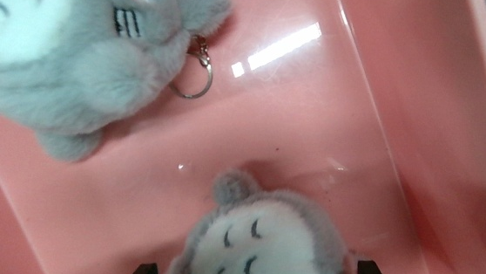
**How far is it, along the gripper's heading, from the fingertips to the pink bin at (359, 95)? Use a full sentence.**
Depth-wise, along the approach, the pink bin at (359, 95) lies in front of the fingers by 1.1 in.

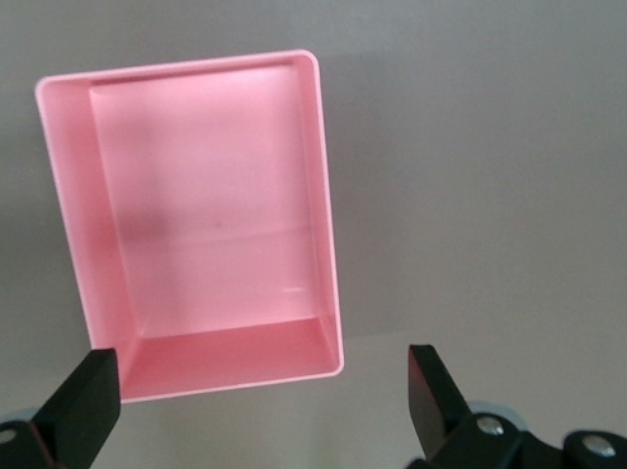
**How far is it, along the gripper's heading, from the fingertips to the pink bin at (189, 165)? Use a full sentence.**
Depth-wise, along the approach, the pink bin at (189, 165) lies in front of the fingers by 14.8 in.

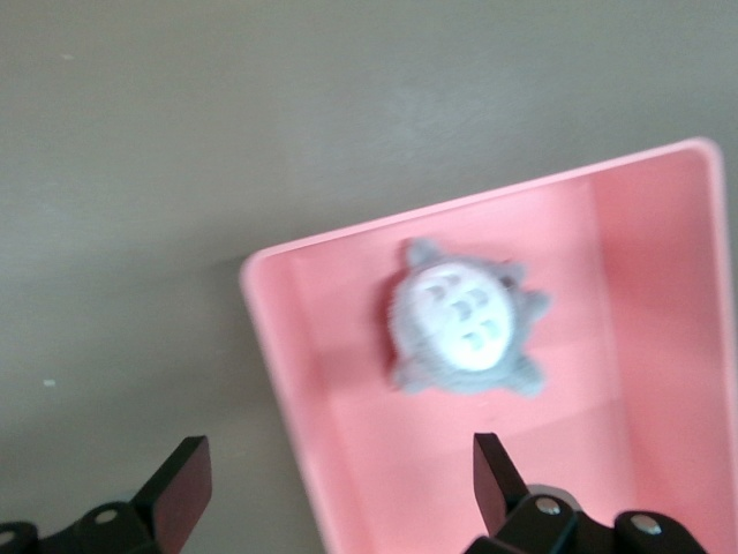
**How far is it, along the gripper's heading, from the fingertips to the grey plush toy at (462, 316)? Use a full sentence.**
Depth-wise, along the approach, the grey plush toy at (462, 316) lies in front of the fingers by 3.9 in.

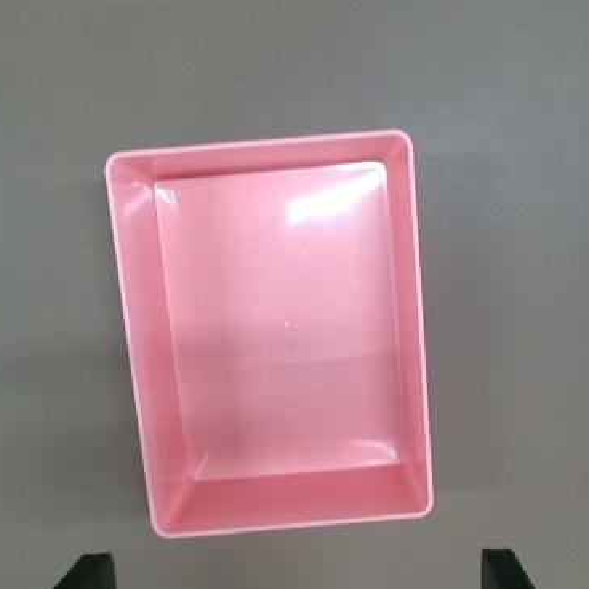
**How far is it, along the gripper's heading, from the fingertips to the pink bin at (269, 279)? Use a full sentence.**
Depth-wise, along the approach, the pink bin at (269, 279) lies in front of the fingers by 17.3 in.

